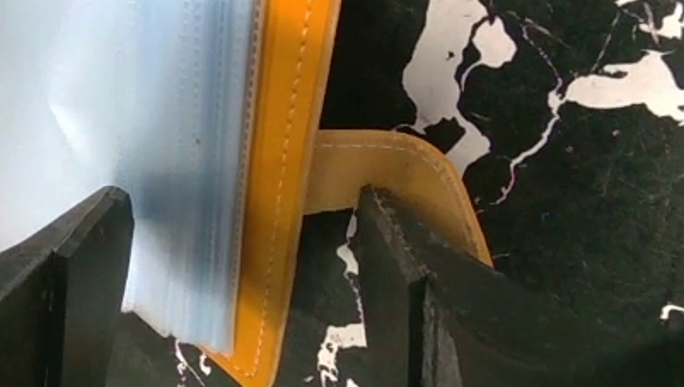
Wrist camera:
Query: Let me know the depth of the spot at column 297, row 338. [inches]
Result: Maybe 7.2 inches.
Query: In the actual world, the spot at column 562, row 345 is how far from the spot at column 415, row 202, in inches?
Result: Close to 2.9 inches.
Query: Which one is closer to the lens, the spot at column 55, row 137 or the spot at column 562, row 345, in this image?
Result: The spot at column 562, row 345 is in front.
